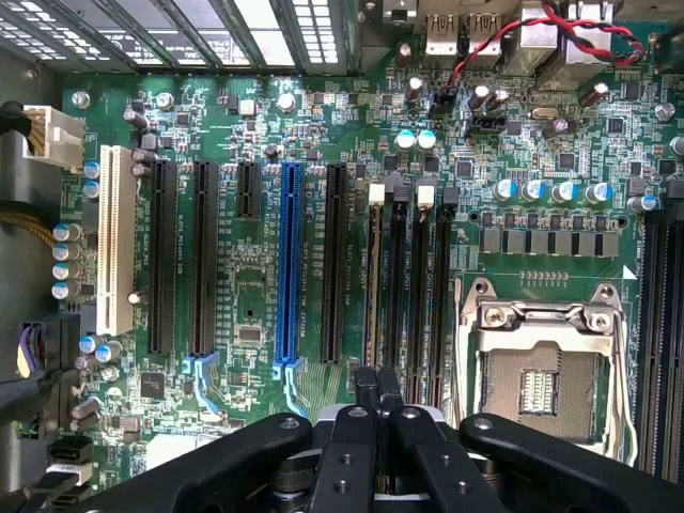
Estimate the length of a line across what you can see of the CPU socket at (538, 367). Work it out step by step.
True span ≈ 7.4 cm
Opposite edges: (456, 364), (625, 372)
Apparent span = sqrt((625 - 456)^2 + (372 - 364)^2) = 169 px
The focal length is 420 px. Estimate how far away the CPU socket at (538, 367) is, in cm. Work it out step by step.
Depth = focal length * true span / apparent span = 420 * 7.4 / 169 = 18.4 cm
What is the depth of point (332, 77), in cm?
19.4
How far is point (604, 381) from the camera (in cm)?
18.8
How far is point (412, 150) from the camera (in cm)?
19.3
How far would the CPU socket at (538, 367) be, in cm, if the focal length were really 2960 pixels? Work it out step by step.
Depth = focal length * true span / apparent span = 2960 * 7.4 / 169 = 129.6 cm
